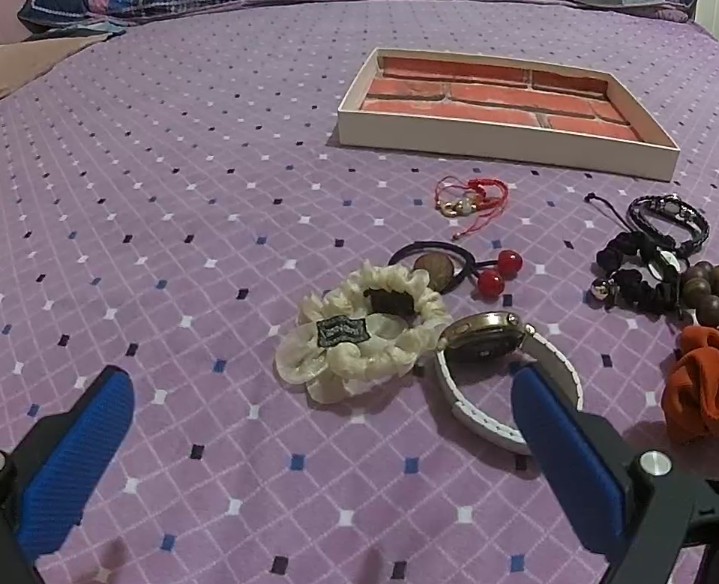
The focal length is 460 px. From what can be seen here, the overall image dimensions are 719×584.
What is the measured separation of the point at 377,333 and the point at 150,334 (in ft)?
0.427

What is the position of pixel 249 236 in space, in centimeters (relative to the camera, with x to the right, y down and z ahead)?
(-7.6, -3.8, 31.1)

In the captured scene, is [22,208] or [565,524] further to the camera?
[22,208]

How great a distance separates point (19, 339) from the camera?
0.239 metres

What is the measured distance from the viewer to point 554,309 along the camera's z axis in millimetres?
255

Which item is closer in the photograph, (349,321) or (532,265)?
(349,321)

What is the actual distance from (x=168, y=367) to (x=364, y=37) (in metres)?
0.683

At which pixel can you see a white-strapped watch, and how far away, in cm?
(499, 376), 22.9 cm

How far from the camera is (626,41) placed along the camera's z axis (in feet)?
2.508

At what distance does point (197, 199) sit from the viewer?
0.349m

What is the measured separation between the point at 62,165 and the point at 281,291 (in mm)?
329

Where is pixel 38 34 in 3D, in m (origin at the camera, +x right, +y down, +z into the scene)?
(-0.952, -0.742, 0.965)

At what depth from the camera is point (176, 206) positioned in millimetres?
341

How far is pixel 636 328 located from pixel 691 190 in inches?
8.74

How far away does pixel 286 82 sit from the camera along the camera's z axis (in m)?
0.557

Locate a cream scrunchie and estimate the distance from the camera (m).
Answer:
[364, 339], 0.234 m

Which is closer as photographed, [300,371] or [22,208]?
[300,371]

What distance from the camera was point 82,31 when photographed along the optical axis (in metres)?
0.960

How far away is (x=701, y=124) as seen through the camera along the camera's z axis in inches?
18.42
